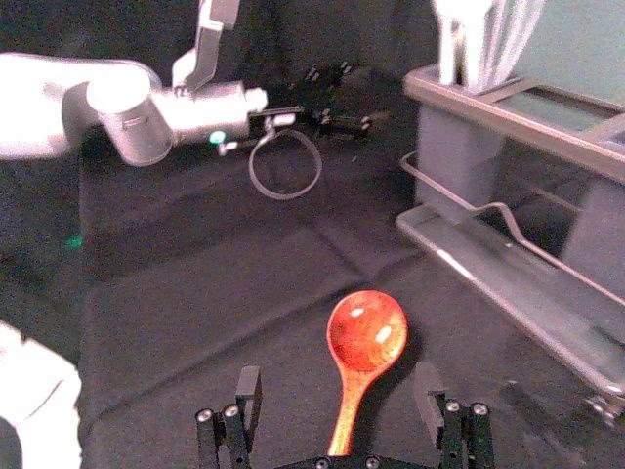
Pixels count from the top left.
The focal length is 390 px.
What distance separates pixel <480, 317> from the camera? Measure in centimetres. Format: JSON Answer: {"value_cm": 32.6}
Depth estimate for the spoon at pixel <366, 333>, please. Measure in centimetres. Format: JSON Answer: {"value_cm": 31.0}
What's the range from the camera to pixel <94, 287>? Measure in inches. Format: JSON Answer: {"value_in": 16.2}
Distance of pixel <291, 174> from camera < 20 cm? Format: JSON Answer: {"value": false}
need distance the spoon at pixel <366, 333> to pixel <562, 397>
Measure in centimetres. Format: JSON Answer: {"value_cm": 14.3}
